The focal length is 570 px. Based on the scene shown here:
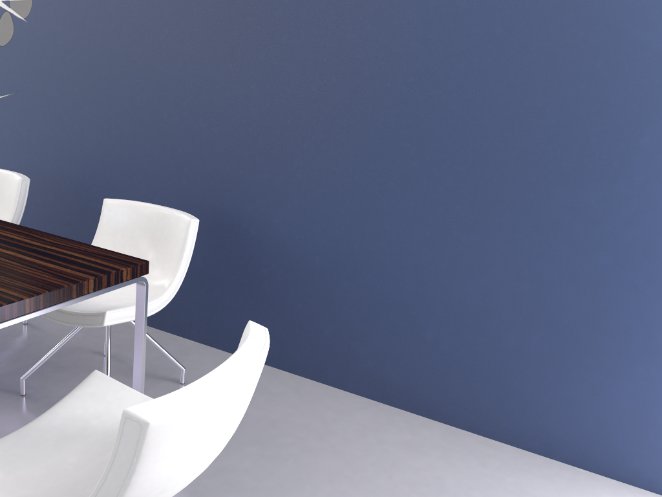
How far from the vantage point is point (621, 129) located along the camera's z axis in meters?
2.12

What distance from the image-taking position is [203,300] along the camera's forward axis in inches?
121

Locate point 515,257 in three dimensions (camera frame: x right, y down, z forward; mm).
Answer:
(761, 36, 2364)

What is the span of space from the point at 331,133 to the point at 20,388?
176 cm

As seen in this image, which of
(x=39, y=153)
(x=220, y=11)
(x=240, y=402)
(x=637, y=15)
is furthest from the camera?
(x=39, y=153)

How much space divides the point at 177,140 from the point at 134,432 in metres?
2.15

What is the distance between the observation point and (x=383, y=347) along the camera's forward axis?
2.68 m

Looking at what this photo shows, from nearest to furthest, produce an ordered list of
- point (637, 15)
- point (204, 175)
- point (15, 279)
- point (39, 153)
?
point (15, 279), point (637, 15), point (204, 175), point (39, 153)

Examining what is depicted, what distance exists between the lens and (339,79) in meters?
2.53

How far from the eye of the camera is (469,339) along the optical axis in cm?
251

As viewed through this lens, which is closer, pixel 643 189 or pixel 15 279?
pixel 15 279

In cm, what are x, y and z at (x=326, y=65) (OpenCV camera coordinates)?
(-2, -81, 254)

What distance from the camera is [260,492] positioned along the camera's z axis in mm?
2039

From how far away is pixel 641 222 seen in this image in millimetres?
2153

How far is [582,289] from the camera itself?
7.49 feet

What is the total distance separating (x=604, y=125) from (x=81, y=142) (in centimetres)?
264

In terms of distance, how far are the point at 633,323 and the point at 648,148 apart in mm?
670

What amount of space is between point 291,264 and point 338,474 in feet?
3.34

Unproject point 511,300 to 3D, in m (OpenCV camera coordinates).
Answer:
(0.75, 0.22, 2.40)

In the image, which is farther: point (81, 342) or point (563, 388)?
point (81, 342)

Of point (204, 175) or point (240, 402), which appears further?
point (204, 175)

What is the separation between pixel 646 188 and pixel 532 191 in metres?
0.40

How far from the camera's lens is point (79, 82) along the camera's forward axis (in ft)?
10.3
